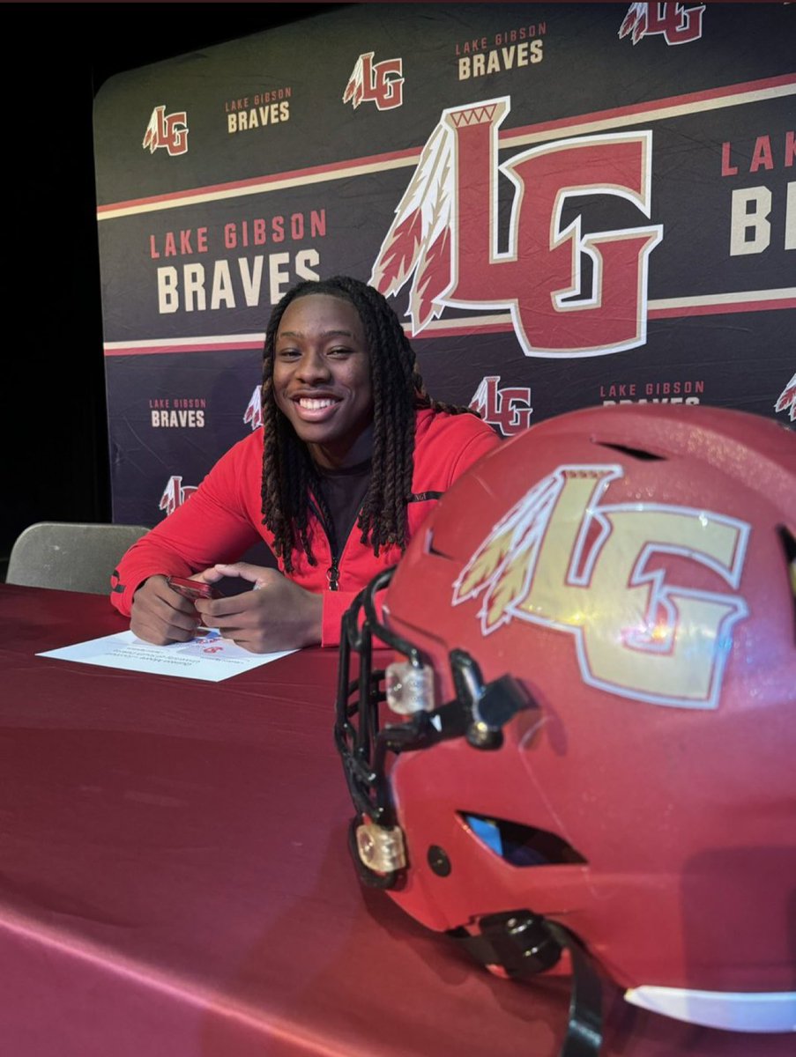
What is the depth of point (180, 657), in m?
0.97
